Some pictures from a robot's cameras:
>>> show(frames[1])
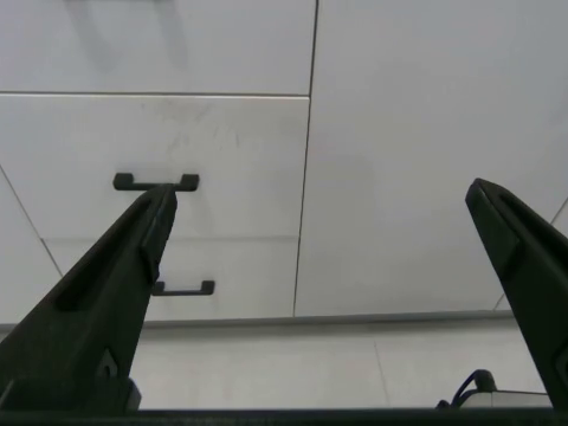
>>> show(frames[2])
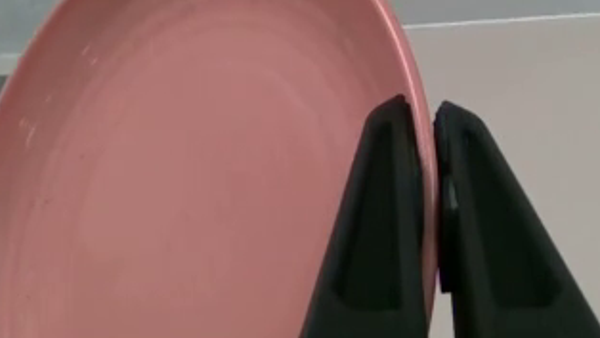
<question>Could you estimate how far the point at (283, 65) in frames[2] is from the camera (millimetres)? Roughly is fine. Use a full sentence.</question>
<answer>The point at (283, 65) in frames[2] has a depth from the camera of 161 mm.</answer>
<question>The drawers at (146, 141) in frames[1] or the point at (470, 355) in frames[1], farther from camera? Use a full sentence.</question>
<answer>Of the drawers at (146, 141) in frames[1] and the point at (470, 355) in frames[1], the one with the larger depth is the point at (470, 355) in frames[1].</answer>
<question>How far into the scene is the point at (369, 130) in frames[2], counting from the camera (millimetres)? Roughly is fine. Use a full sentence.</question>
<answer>Measured from the camera, the point at (369, 130) in frames[2] is 110 mm away.</answer>
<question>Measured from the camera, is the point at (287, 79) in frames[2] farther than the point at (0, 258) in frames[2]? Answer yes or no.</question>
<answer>no</answer>
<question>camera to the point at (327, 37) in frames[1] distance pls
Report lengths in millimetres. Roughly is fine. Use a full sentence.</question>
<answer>The point at (327, 37) in frames[1] is at a depth of 388 mm.</answer>
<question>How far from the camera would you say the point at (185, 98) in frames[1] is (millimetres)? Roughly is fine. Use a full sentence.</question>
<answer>The scene depth at the point at (185, 98) in frames[1] is 427 mm.</answer>
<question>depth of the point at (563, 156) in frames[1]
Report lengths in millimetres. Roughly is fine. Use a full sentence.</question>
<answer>Measured from the camera, the point at (563, 156) in frames[1] is 496 mm away.</answer>
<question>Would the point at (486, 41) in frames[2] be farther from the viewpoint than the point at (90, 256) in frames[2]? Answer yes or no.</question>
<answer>yes</answer>
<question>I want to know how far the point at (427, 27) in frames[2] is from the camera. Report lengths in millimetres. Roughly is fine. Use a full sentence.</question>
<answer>The range from the camera to the point at (427, 27) in frames[2] is 714 mm.</answer>
